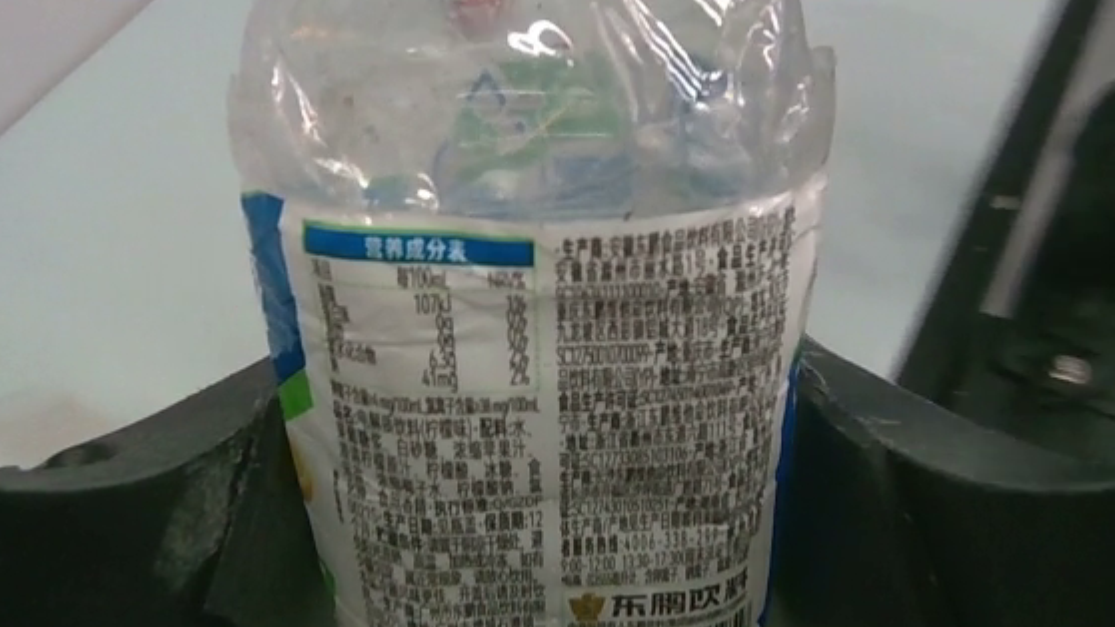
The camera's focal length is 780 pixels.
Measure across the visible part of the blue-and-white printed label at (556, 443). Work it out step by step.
Actual size: about 5.5 cm
Endpoints: (299, 455), (782, 433)
Size in pixels = sqrt((782 - 299)^2 + (455 - 433)^2) = 484 px
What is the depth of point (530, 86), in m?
0.078
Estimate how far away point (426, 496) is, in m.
0.084
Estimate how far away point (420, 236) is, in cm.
7.6
